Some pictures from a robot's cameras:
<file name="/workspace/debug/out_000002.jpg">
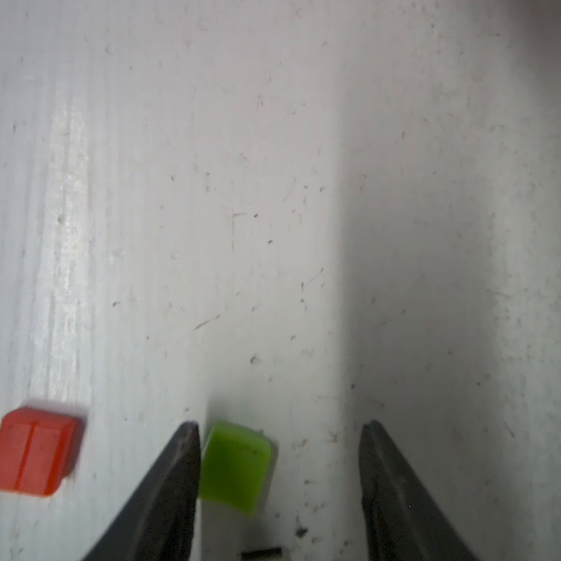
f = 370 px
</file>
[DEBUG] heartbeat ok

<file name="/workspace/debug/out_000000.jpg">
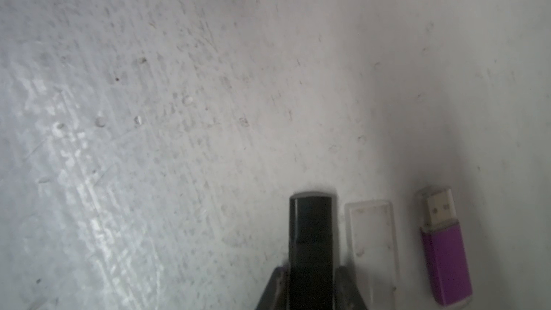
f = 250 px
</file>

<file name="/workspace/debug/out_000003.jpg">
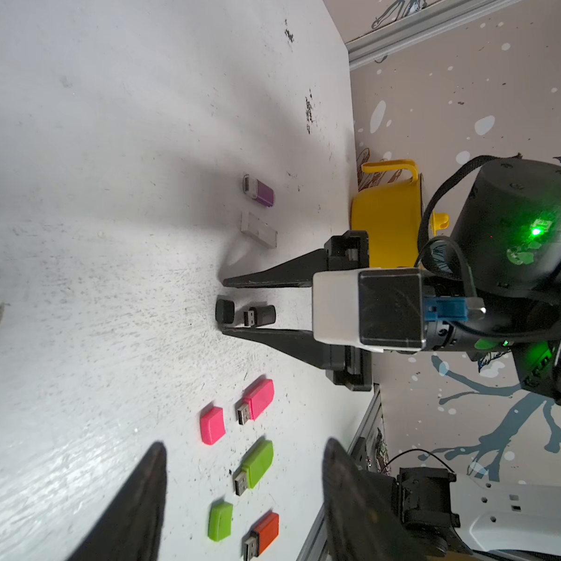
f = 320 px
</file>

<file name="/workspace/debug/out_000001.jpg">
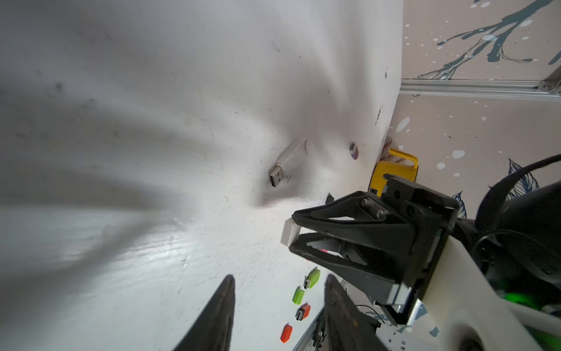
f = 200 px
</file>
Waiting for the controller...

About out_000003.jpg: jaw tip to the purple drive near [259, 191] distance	236 millimeters
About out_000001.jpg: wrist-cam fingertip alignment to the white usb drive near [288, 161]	right 8 millimeters and up 17 millimeters
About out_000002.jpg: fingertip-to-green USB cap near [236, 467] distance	17 millimeters
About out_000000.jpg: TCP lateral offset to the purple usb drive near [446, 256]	right 59 millimeters
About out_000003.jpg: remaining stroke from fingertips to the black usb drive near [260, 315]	173 millimeters
